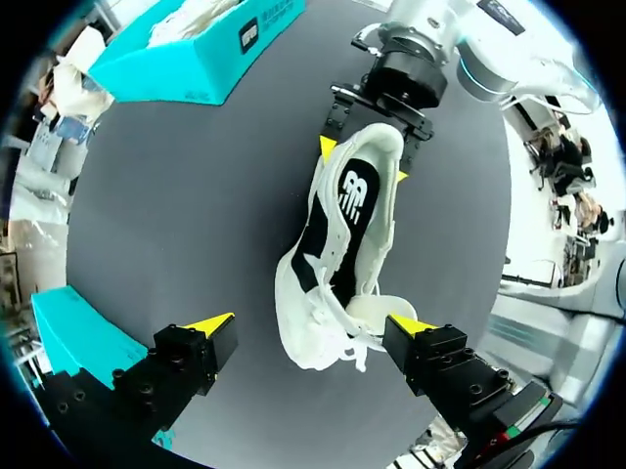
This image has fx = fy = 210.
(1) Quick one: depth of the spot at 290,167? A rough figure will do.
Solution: 27 cm
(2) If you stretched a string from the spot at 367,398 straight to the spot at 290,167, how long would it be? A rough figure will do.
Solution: 41 cm
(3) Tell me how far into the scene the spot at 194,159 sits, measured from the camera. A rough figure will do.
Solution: 25 cm
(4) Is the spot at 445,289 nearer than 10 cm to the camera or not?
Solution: no
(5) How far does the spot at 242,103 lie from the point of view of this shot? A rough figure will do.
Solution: 26 cm
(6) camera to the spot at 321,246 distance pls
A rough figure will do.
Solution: 20 cm
